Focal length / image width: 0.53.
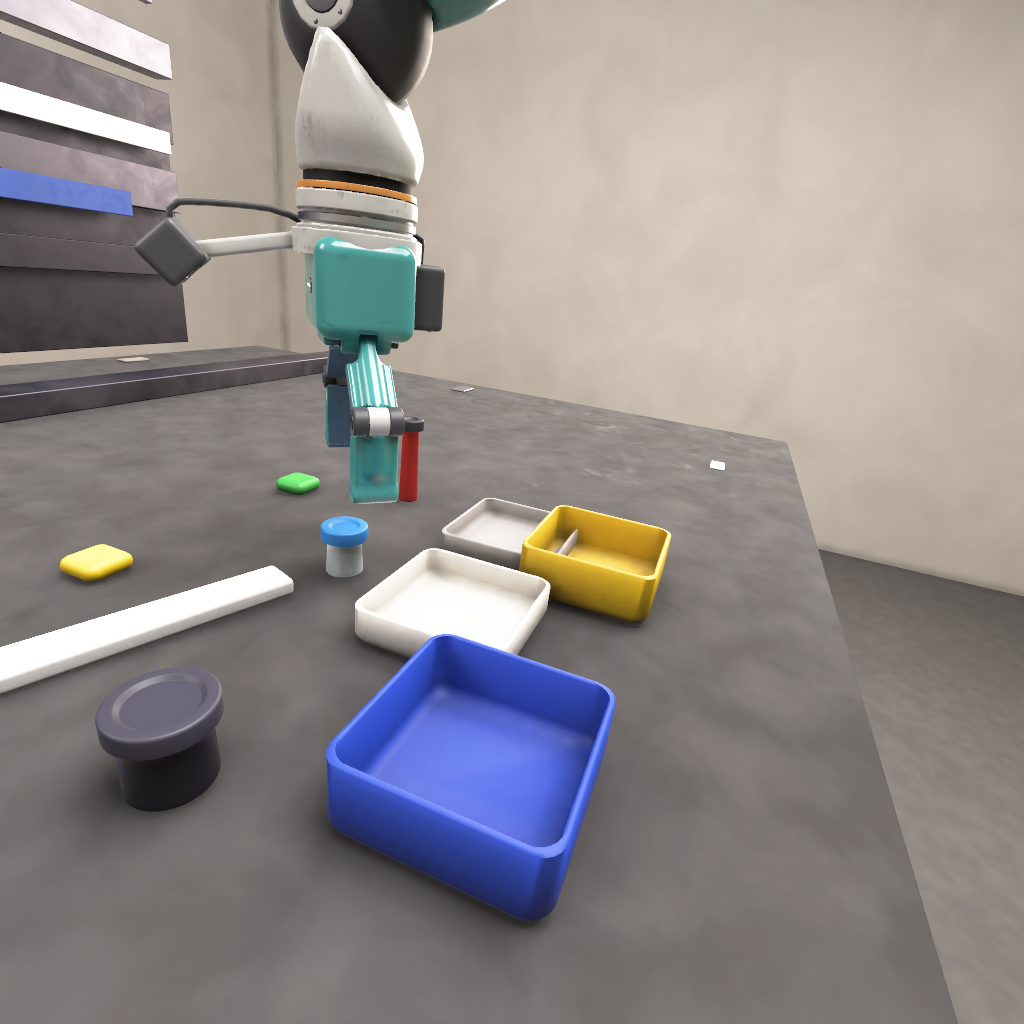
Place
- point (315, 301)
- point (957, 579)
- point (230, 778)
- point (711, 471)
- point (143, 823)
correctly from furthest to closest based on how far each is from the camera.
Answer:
point (957, 579) > point (711, 471) > point (315, 301) > point (230, 778) > point (143, 823)

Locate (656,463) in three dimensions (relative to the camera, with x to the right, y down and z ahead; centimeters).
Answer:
(18.5, -6.2, 72.3)

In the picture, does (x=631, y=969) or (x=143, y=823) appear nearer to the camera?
(x=631, y=969)

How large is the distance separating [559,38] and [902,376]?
1.99 meters

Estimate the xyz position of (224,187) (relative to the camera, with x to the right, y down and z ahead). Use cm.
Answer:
(-139.9, -157.9, 275.1)

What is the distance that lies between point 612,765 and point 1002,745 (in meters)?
1.84

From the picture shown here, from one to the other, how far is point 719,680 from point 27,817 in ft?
1.03

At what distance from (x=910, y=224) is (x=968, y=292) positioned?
0.34 m

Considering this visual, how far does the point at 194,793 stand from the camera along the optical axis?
0.21 meters

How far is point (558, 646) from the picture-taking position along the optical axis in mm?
334

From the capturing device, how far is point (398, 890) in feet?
0.63

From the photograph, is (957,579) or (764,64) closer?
(764,64)

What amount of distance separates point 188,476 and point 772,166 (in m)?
2.55

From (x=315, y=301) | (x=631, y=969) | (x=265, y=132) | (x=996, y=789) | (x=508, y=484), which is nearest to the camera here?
(x=631, y=969)

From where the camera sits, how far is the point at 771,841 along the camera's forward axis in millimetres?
227

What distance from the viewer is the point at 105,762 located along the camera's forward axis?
227mm

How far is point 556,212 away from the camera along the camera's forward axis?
2578 mm

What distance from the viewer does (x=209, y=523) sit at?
431mm

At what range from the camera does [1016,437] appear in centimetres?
222.5

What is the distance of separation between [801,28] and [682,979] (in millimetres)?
2880

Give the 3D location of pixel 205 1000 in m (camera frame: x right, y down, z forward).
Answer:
(-0.086, 0.138, 0.159)

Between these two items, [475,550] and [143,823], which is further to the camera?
[475,550]

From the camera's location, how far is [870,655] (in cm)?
183.6
